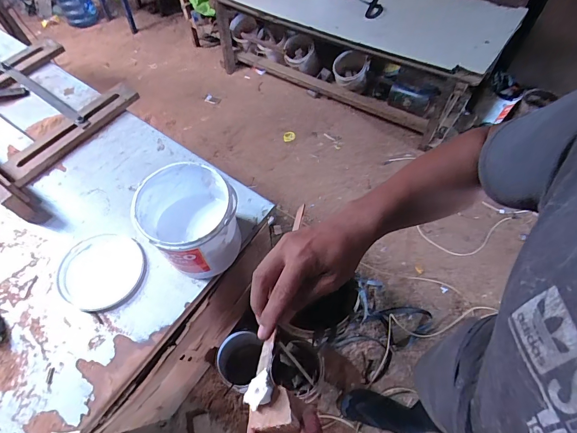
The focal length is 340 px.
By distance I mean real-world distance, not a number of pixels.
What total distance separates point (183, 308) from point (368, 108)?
1504 millimetres

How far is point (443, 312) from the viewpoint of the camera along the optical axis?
4.412ft

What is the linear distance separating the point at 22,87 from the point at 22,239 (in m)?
0.49

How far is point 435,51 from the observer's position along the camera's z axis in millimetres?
1316

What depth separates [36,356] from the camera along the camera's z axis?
2.175 ft

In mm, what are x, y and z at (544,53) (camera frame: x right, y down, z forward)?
(1054, -669, 1383)

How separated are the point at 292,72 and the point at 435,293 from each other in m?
1.40

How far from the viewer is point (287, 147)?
6.216 ft

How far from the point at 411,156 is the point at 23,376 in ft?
5.42

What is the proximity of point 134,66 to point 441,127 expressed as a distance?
7.107ft

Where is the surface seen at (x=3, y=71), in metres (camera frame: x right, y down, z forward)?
(-0.847, -0.431, 0.998)

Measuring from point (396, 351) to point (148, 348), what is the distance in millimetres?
967

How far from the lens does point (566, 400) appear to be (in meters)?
0.23

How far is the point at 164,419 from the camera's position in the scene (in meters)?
1.17

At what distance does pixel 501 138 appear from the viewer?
15.03 inches

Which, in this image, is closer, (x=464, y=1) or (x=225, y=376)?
(x=225, y=376)

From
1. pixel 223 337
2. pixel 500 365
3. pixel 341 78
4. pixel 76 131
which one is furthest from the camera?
pixel 341 78

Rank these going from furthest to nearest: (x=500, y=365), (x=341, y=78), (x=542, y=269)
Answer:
1. (x=341, y=78)
2. (x=500, y=365)
3. (x=542, y=269)

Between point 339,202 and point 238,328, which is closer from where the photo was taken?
point 238,328

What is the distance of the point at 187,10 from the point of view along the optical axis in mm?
2249

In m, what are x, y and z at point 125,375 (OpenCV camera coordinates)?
(-0.318, 0.310, 0.656)

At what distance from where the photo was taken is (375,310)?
135.5 centimetres
